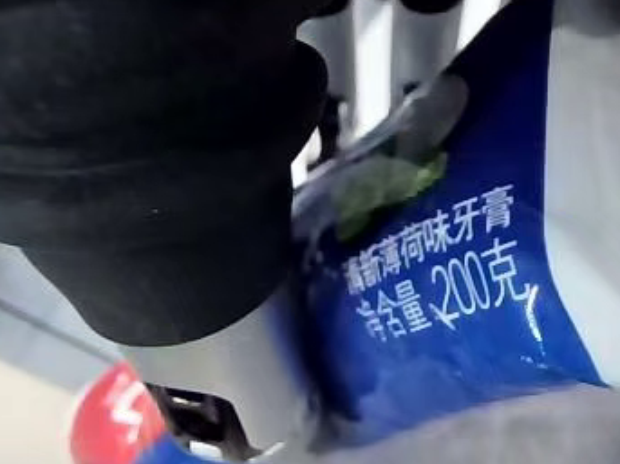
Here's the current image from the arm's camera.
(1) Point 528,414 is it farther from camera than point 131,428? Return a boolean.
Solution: False
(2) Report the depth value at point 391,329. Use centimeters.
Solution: 8.4 centimeters.
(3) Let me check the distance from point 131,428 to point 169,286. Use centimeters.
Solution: 10.7 centimeters.
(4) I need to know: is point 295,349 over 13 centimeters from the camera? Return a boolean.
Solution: False
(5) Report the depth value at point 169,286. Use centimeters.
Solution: 7.0 centimeters.
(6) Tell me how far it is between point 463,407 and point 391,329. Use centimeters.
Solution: 1.8 centimeters.
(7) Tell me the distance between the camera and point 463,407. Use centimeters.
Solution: 8.7 centimeters.
